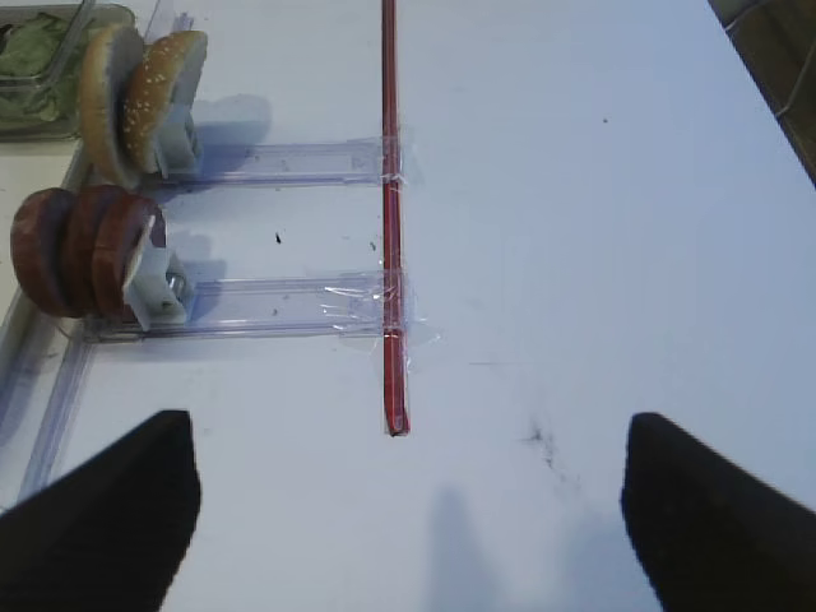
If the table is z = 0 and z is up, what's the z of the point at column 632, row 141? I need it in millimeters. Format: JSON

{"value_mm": 0}

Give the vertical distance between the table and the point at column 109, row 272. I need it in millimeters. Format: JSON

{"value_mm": 55}

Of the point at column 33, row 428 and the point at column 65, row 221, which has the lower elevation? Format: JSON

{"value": "point at column 33, row 428"}

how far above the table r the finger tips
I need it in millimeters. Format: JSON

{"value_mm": 170}

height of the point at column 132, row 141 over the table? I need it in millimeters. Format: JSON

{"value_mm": 54}

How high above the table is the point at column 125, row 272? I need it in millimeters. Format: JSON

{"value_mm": 50}

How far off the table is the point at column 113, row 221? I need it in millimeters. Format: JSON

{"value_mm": 65}

